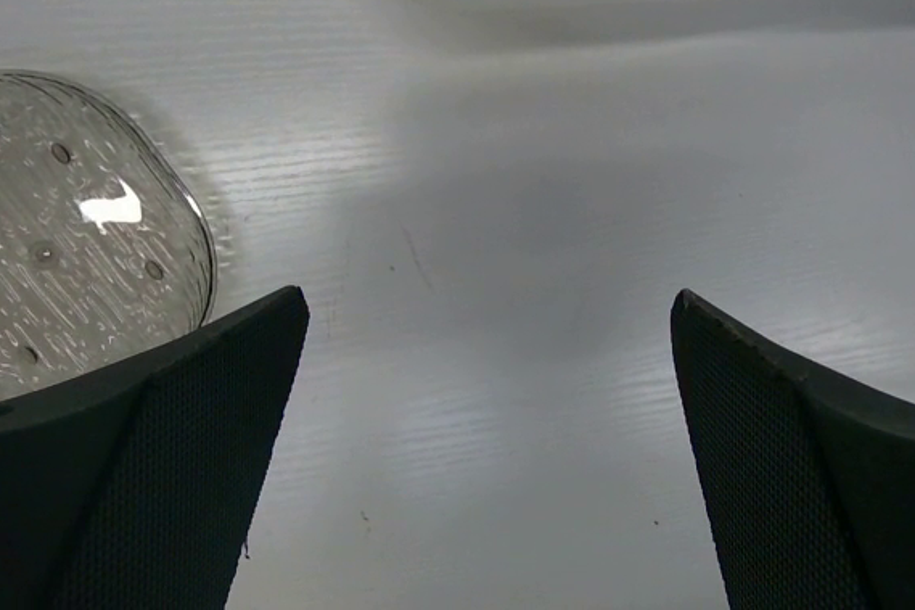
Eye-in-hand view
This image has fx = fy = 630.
### How far is the round greyish dish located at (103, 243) in front of your fingers, counting only the direction they point? [cm]
8.6cm along the approach axis.

### How big is the sideways gap from the hand to the round greyish dish, and which way? [cm]
Approximately 17.3cm to the left.

